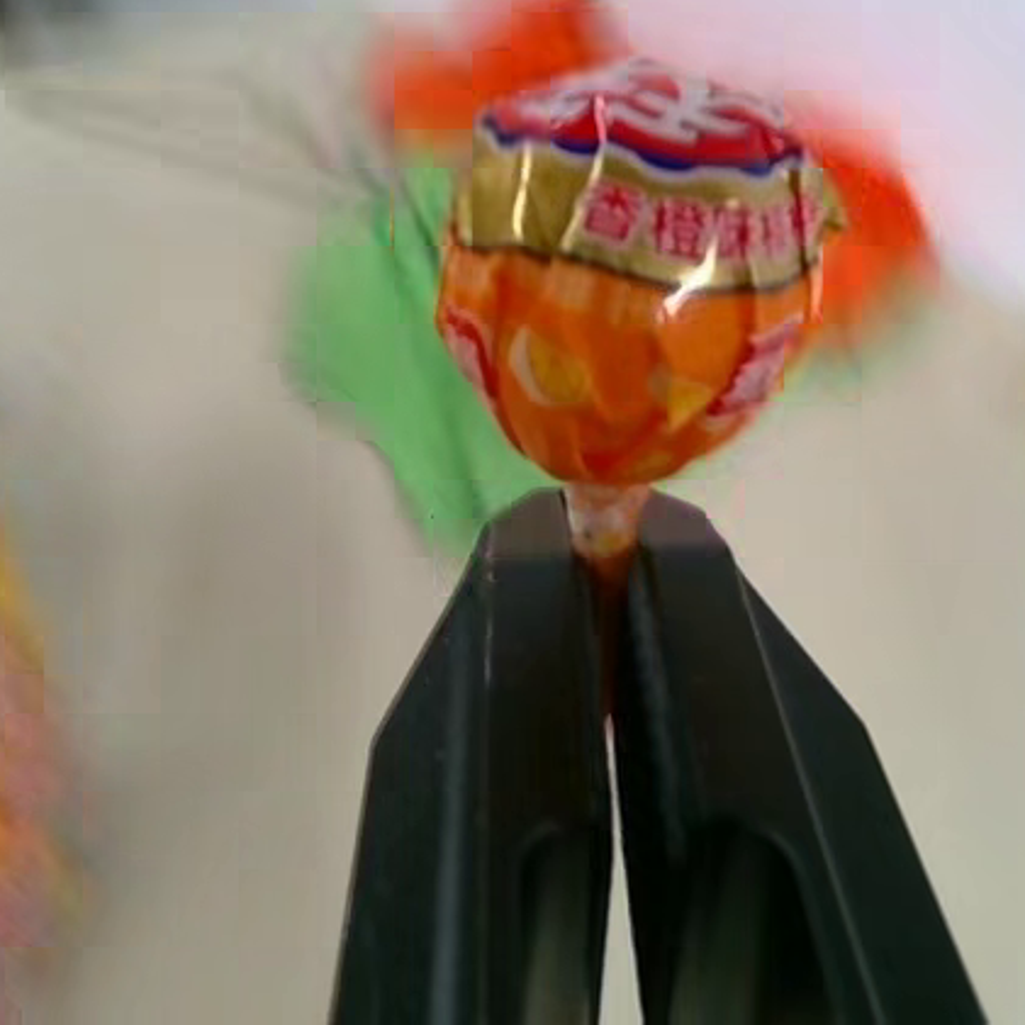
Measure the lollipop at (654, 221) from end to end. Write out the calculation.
Physical span ≈ 3.4 cm
Opposite edges: (495, 415), (756, 98)
Span in pixels = √((756 − 495)² + (415 − 98)²) = 411 px
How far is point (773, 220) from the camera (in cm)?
7.1
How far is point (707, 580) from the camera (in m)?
0.076
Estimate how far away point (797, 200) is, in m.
0.073
